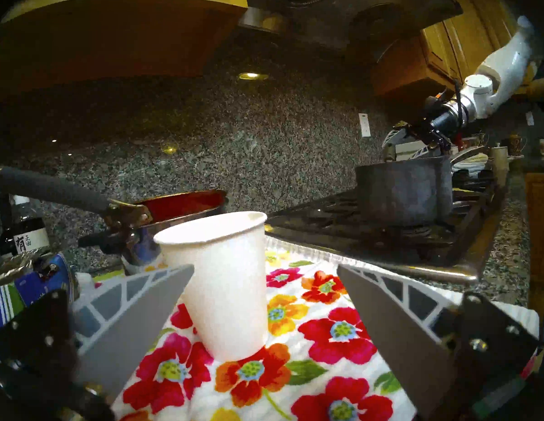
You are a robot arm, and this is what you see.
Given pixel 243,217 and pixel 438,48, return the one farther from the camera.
Pixel 438,48.
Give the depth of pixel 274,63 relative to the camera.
71.8 cm.
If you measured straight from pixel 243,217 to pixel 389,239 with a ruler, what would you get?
24.2 cm.
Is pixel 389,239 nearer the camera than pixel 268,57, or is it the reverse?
Pixel 389,239.
